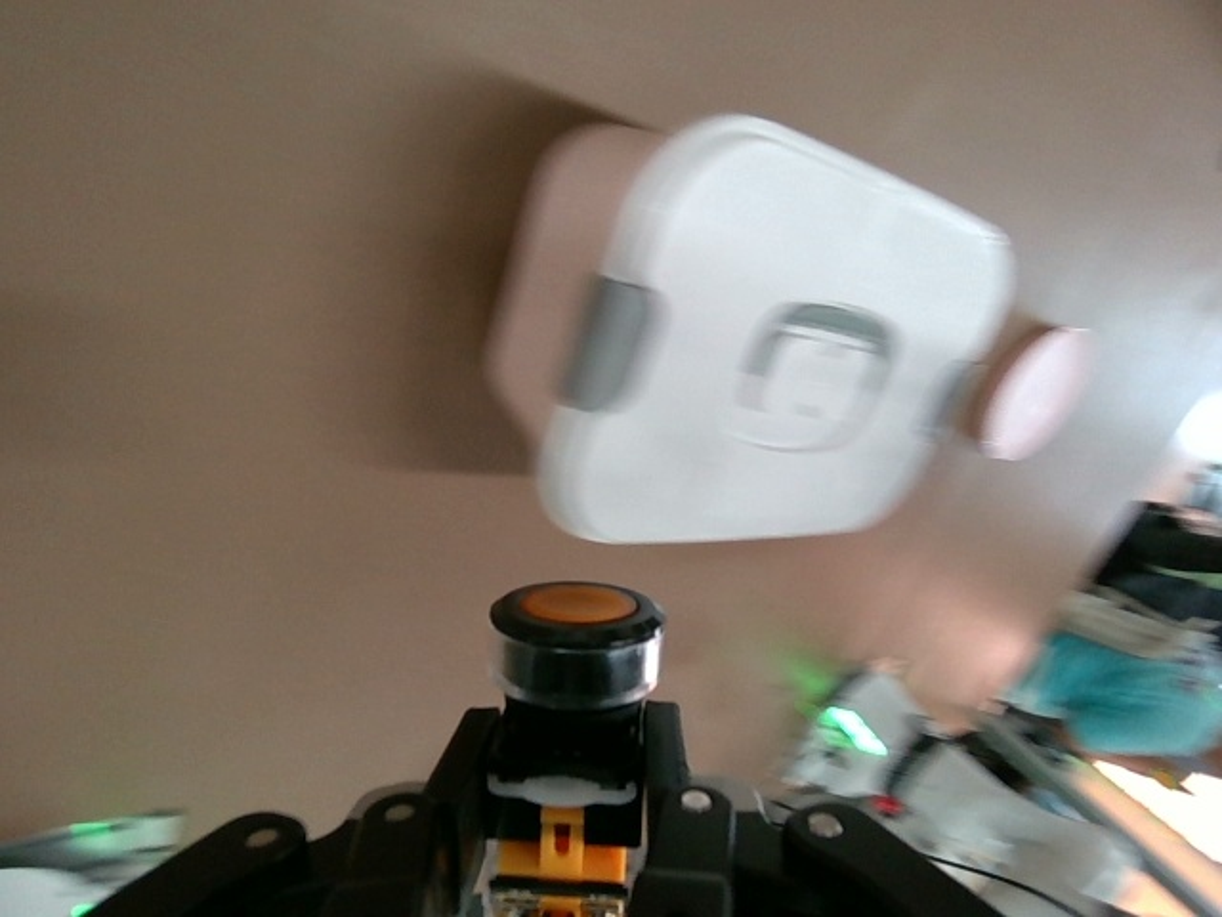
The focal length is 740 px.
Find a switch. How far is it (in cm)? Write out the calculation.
Position in the image: (573, 660)
Edge pixels: (495, 645), (661, 645)
Apparent span = 661 - 495 = 166 px
True span ≈ 3.2 cm
Distance from the camera = focal length · true span / apparent span = 740 · 3.2 / 166 = 14.3 cm
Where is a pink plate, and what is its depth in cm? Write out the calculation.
Position in the image: (1032, 394)
Edge pixels: (995, 456), (1060, 326)
Apparent span = √((1060 - 995)² + (456 - 326)²) = 145 px
True span ≈ 17.8 cm
Distance from the camera = focal length · true span / apparent span = 740 · 17.8 / 145 = 90.8 cm
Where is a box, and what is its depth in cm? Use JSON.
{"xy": [764, 383], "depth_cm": 42.7}
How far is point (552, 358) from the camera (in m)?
0.375
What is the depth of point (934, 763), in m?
1.036
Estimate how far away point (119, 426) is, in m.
0.396
